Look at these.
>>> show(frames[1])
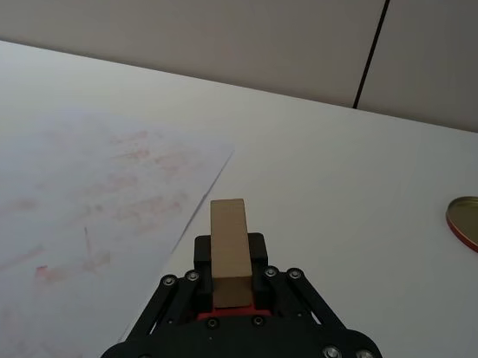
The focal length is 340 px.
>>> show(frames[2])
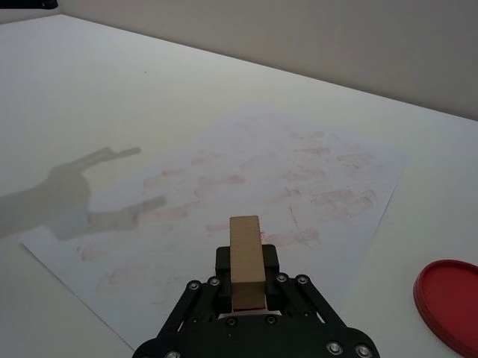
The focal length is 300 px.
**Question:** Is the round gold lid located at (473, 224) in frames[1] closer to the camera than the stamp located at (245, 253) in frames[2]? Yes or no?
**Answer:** No.

